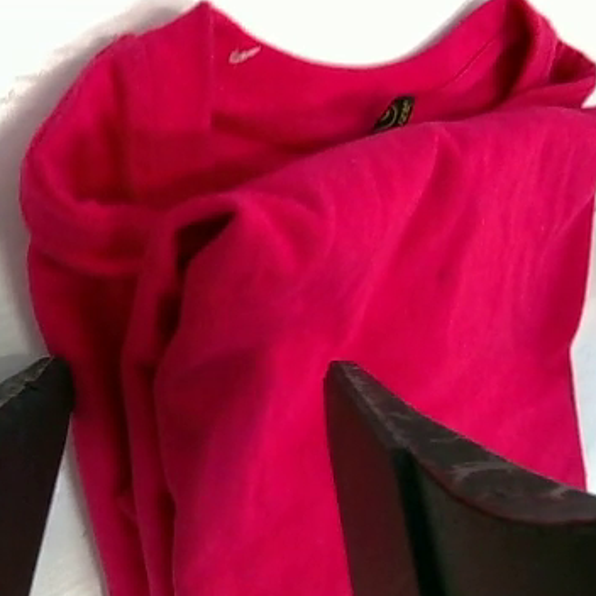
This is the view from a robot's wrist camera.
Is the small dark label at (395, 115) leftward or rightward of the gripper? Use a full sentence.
Measured against the claw, the small dark label at (395, 115) lies right.
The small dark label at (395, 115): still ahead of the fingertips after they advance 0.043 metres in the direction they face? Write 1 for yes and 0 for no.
1
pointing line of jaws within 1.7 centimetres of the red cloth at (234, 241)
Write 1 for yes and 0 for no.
0
